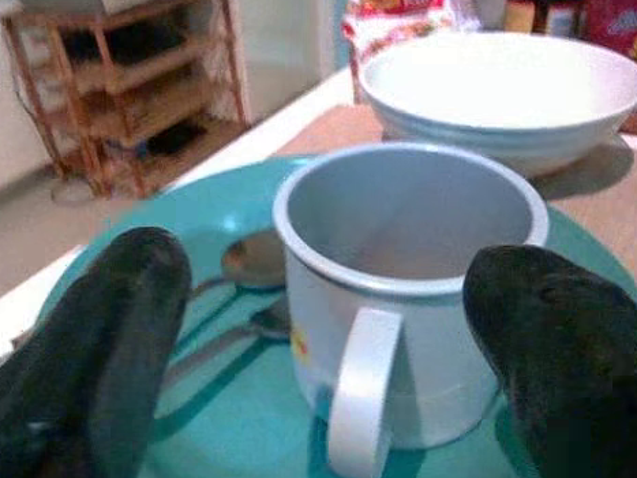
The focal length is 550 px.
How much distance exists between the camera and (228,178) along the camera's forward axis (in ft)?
0.996

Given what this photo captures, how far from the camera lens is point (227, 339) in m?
0.226

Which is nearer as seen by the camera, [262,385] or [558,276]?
[558,276]

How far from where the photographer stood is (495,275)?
0.309 feet

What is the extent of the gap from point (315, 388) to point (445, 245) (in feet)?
0.235

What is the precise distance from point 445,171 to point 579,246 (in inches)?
3.09

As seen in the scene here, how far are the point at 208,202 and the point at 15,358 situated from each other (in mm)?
233

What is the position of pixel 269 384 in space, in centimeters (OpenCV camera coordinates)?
(-2.0, 5.7, 22.0)

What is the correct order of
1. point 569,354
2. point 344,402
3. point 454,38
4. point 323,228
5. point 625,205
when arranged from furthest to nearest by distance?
point 454,38
point 625,205
point 323,228
point 344,402
point 569,354

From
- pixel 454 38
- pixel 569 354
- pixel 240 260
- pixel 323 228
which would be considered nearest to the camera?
pixel 569 354

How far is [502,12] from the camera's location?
461 mm

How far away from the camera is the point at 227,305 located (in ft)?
0.833

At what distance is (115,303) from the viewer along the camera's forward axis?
0.073m

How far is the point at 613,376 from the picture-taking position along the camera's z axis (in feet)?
0.214

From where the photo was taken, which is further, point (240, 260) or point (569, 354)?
point (240, 260)

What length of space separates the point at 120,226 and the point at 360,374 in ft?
0.556

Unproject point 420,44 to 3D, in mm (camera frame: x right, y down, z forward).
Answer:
(72, -137, 388)

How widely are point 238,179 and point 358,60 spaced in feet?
0.627

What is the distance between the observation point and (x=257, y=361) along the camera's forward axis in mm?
228

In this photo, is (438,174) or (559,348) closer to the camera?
(559,348)

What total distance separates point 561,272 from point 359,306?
75 millimetres

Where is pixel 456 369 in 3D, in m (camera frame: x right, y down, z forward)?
(0.039, 0.037, 0.161)

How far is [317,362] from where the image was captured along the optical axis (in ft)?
0.606
